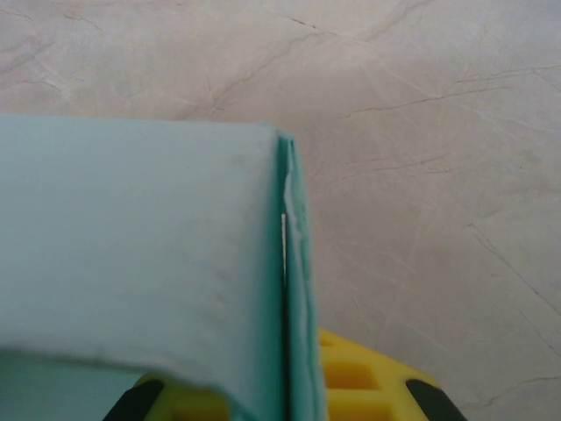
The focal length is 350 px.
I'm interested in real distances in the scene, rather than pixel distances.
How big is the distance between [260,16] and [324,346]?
0.195 meters

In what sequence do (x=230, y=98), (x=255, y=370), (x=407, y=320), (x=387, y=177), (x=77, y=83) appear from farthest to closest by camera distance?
(x=77, y=83), (x=230, y=98), (x=387, y=177), (x=407, y=320), (x=255, y=370)

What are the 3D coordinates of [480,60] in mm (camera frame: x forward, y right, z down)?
(153, 92, -68)

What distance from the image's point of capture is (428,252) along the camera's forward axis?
0.128m

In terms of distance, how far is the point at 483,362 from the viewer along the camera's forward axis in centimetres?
11.0

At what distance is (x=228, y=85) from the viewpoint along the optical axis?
0.188m

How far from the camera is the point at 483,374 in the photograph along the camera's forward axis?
10.9 cm

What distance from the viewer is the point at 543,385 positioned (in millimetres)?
104

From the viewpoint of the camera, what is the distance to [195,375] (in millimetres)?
67

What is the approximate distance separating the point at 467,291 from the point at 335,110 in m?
0.096

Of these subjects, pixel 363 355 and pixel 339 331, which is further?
pixel 339 331

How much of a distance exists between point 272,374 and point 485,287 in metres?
0.090

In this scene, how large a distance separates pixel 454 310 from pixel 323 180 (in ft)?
0.232

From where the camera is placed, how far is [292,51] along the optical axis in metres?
0.186

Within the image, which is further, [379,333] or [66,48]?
[66,48]

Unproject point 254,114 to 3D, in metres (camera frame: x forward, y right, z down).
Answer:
(0.175, -0.011, -0.049)

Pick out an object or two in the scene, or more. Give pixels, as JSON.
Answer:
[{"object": "box", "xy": [131, 237]}]

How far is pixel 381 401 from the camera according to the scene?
57 mm
